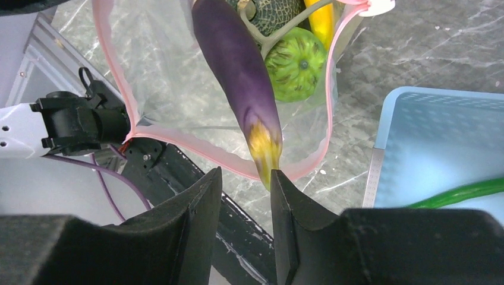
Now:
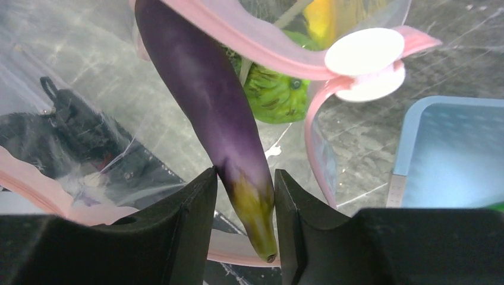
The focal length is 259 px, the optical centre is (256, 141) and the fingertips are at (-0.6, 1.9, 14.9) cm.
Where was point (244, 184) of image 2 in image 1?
[260, 126]
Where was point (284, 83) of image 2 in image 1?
[295, 62]
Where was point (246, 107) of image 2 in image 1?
[266, 75]
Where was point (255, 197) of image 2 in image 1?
[267, 137]
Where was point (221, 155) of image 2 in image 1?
[244, 106]
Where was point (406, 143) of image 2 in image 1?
[384, 124]
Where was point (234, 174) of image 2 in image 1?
[253, 119]
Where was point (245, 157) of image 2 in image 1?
[263, 108]
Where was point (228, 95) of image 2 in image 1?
[256, 65]
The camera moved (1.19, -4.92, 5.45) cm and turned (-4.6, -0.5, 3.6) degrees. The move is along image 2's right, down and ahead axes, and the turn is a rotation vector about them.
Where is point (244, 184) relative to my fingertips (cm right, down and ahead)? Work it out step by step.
Same point in image 1: (260, 126)
Lens distortion: small
Without the rotation = (260, 126) rotated by (4.6, 0.5, -3.6) degrees = (261, 105)
Parallax in y = 105 − 184 = -79 px
Pixels from centre = 105 − 141 = -36 px
Depth = (focal length × move down − pixels from centre × move ahead) / parallax = (259 × (-4.92) − (-36) × 5.45) / (-79) = (-1274.28 − (-196.2)) / (-79) = -1078.08 / (-79) = 13.6 cm
Right of the camera = (x − centre x) × depth / focal length = (244 − 256) × 13.6 / 259 = -0.6 cm
Down from the camera = (y − centre y) × depth / focal length = (184 − 141) × 13.6 / 259 = 2.3 cm
From the fingertips = (right, down, depth) − fingertips = (-0.6, 2.3, 13.6) − (-0.6, 1.9, 14.9) = (0.0, 0.4, -1.3) cm
Is that point where the fingertips would close? yes
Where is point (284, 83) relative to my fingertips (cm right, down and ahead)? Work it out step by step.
Same point in image 1: (295, 62)
Lens distortion: small
Without the rotation = (295, 62) rotated by (4.6, 0.5, -3.6) degrees = (293, 36)
Parallax in y = 36 − 83 = -47 px
Pixels from centre = 36 − 141 = -105 px
Depth = (focal length × move down − pixels from centre × move ahead) / parallax = (259 × (-4.92) − (-105) × 5.45) / (-47) = (-1274.28 − (-572.25)) / (-47) = -702.03 / (-47) = 14.9 cm
Right of the camera = (x − centre x) × depth / focal length = (284 − 256) × 14.9 / 259 = 1.6 cm
Down from the camera = (y − centre y) × depth / focal length = (83 − 141) × 14.9 / 259 = -3.3 cm
From the fingertips = (right, down, depth) − fingertips = (1.6, -3.3, 14.9) − (-0.6, 1.9, 14.9) = (2.2, -5.2, 0.0) cm
Is that point where the fingertips would close? no
